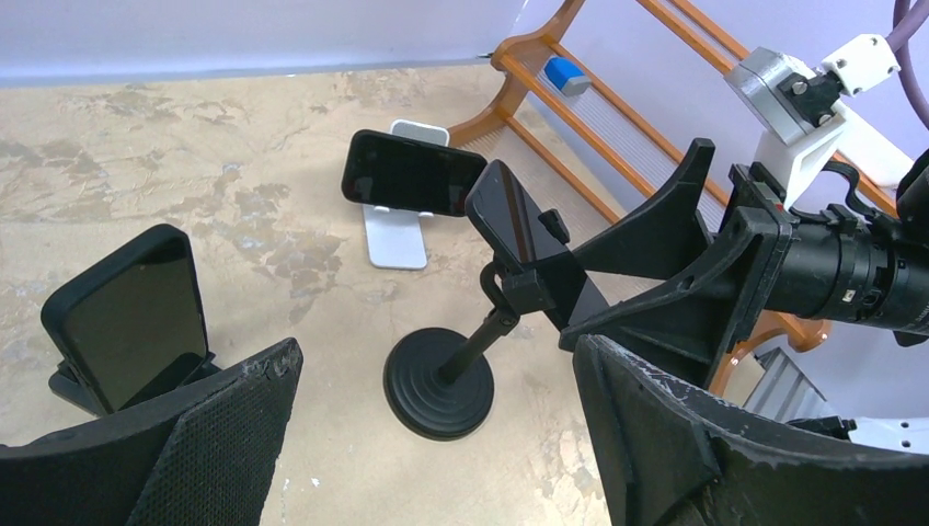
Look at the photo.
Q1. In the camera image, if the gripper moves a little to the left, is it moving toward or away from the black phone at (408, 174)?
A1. toward

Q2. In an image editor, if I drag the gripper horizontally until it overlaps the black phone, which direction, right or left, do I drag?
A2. left

